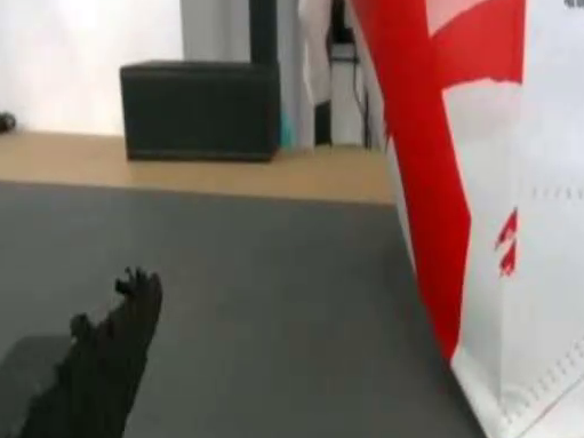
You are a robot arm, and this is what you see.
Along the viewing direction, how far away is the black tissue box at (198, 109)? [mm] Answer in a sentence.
The depth is 785 millimetres.
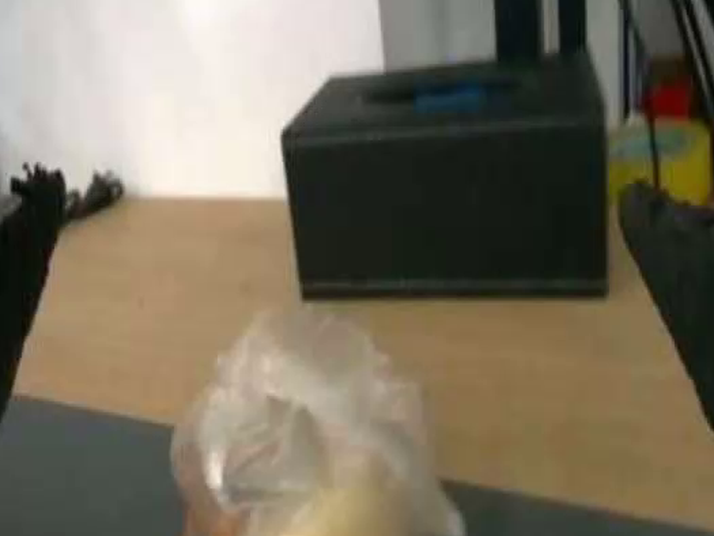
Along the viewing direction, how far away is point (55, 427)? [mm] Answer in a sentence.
The depth is 398 millimetres.
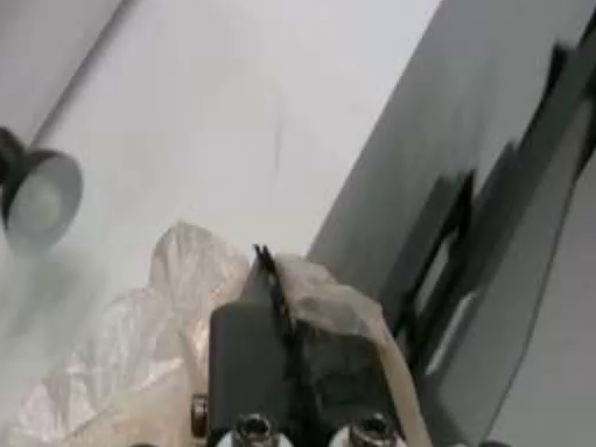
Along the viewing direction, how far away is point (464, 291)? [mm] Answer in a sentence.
The depth is 746 millimetres.
